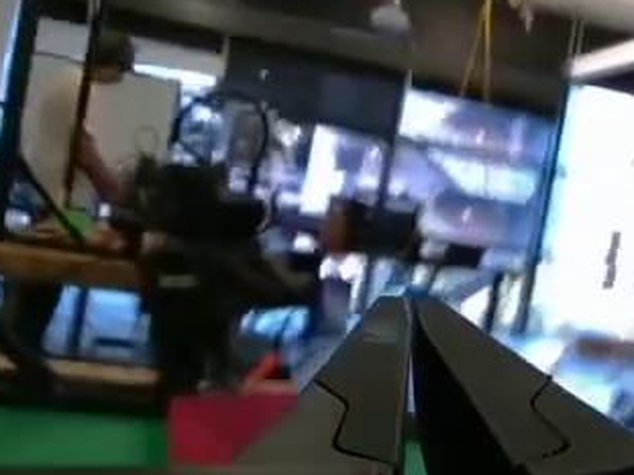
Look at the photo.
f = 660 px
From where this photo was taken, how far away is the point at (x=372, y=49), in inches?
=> 171.2 inches
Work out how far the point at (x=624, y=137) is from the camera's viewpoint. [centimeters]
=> 426.2 centimeters
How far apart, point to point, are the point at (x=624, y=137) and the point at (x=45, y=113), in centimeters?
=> 357.0 centimeters
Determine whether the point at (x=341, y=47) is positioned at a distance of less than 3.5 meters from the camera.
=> no
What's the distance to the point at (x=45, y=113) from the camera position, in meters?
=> 2.260 meters
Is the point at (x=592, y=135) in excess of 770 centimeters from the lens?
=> no
